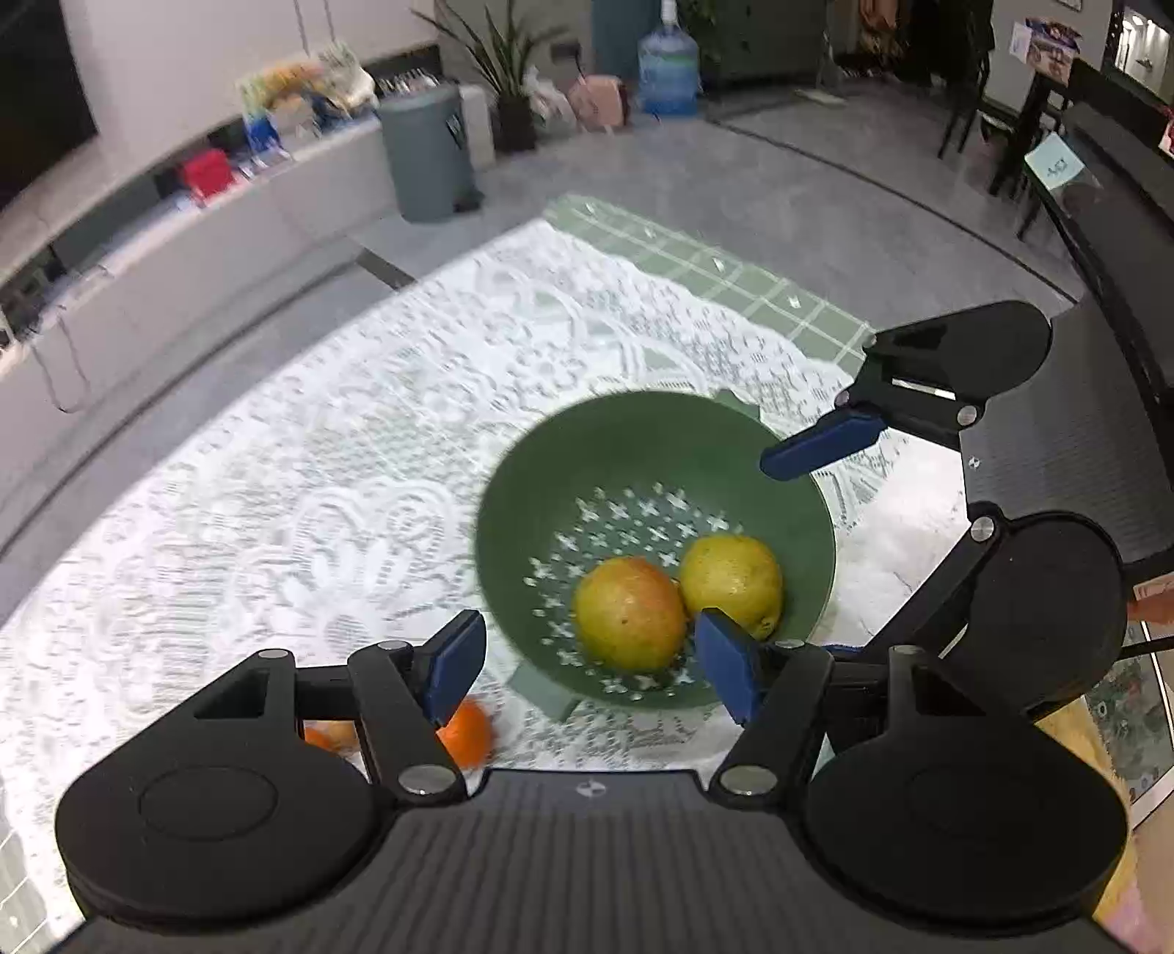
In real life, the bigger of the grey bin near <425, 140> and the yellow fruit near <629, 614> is the grey bin.
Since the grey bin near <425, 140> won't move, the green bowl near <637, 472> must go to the left in the image to meet it.
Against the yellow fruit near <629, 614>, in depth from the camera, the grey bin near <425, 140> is farther.
